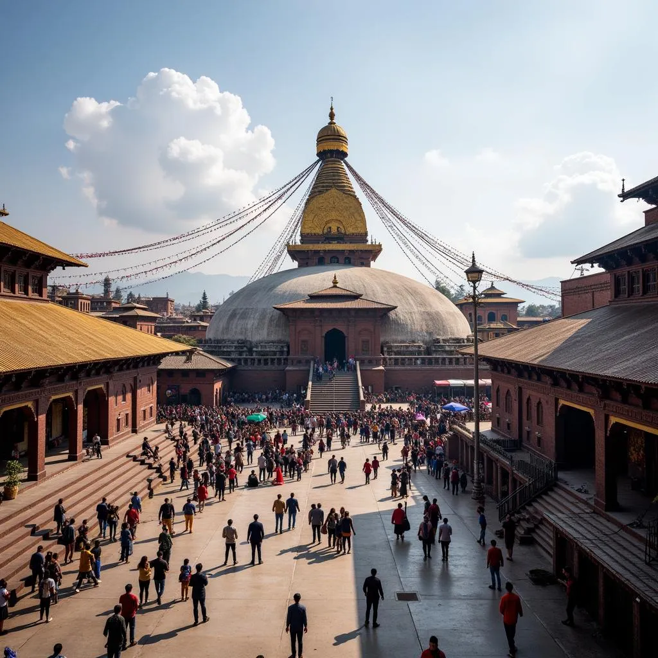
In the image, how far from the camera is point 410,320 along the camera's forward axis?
5975 centimetres

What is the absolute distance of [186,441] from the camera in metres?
32.9

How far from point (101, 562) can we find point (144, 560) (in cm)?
450

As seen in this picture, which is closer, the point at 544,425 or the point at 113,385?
the point at 544,425

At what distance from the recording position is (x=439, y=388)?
5306 centimetres

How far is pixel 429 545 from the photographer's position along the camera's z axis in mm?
18375

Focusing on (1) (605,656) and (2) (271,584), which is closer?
(1) (605,656)

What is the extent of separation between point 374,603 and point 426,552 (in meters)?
5.05

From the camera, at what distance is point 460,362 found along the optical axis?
55281mm

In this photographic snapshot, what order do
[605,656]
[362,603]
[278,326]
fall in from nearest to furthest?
[605,656]
[362,603]
[278,326]

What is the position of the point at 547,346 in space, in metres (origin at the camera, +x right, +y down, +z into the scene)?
(8.74, 0.71, 23.53)

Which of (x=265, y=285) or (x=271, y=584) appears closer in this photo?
(x=271, y=584)

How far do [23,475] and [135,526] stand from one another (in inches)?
226

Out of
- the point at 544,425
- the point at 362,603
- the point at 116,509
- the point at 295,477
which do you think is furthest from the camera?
the point at 295,477

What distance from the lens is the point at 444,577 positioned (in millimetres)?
16719

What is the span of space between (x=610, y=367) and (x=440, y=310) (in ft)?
154

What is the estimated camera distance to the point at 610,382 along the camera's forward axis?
16.4 metres

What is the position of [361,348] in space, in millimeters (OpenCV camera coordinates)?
(2995, 1809, 54406)

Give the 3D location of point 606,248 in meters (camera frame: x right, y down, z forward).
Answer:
(11.57, -3.33, 24.55)

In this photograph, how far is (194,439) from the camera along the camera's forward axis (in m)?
34.9

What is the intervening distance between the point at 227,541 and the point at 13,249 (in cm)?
1513

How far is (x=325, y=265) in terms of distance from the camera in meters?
71.4

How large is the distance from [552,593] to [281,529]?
9.16 meters
